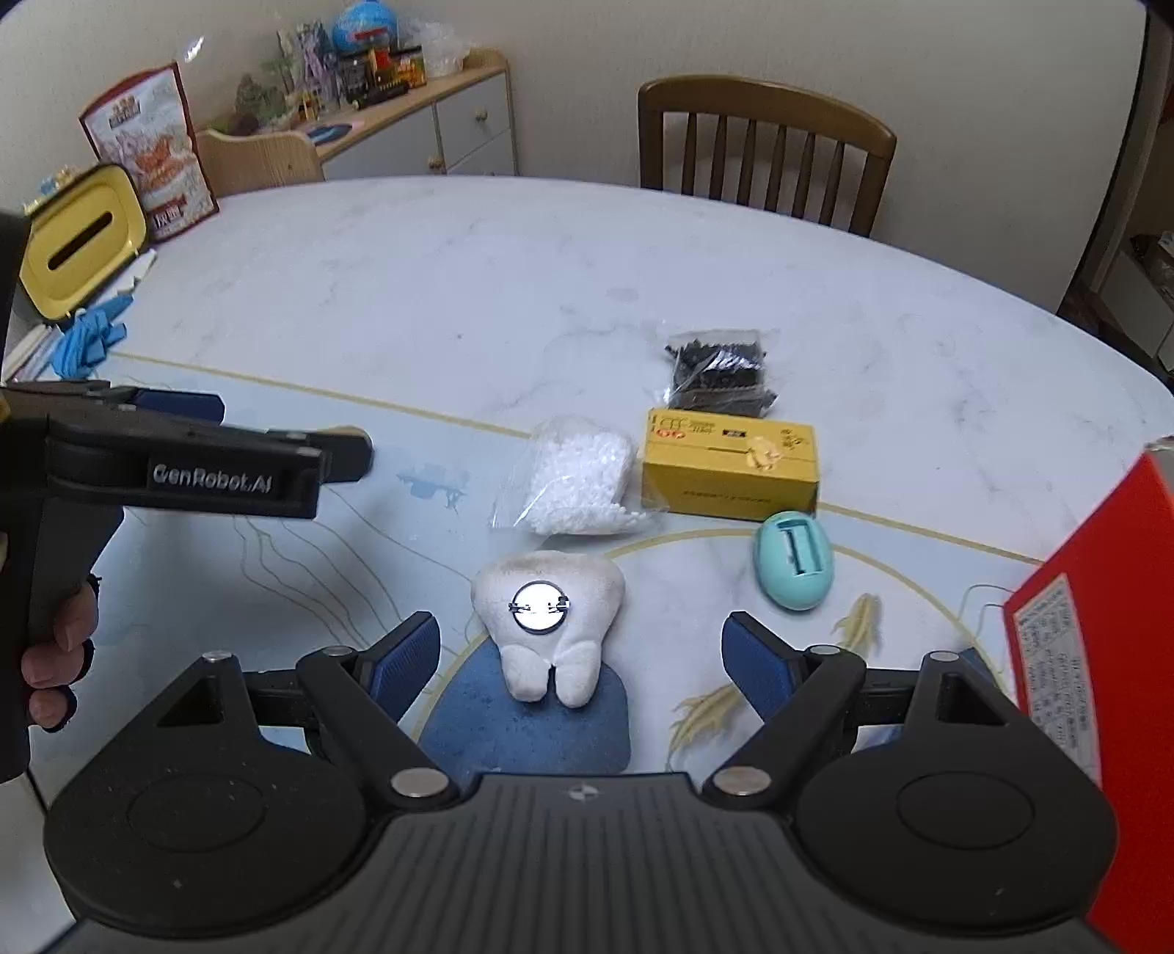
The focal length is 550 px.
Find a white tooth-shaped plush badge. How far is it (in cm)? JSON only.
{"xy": [549, 627], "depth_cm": 17.6}
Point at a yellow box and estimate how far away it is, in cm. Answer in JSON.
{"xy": [731, 464], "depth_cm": 20.5}
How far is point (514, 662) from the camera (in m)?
0.175
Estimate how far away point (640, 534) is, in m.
0.224
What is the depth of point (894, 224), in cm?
89.4
